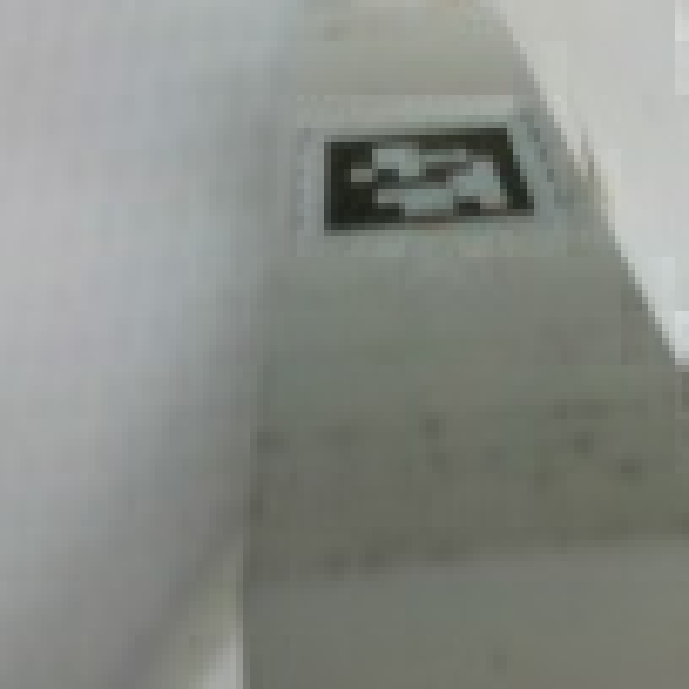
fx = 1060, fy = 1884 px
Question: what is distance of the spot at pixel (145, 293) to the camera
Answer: I'd say 19.8 centimetres.

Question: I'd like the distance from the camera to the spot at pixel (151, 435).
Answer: It's about 20.3 centimetres away.

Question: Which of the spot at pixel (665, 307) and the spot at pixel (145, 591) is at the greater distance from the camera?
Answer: The spot at pixel (145, 591) is further away.

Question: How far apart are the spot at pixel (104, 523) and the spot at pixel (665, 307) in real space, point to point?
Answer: They're about 10.6 centimetres apart.

